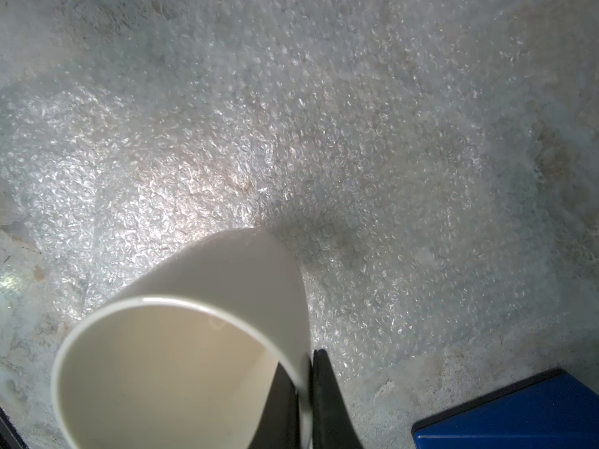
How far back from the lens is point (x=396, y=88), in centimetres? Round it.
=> Around 20 cm.
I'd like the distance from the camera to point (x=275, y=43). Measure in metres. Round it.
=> Somewhere near 0.19 m.
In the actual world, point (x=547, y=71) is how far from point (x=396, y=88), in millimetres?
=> Around 124 mm.
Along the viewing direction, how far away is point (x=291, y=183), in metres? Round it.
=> I'd estimate 0.20 m.
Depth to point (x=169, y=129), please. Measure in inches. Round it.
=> 8 in or so.
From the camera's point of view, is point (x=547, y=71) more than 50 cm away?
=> nope
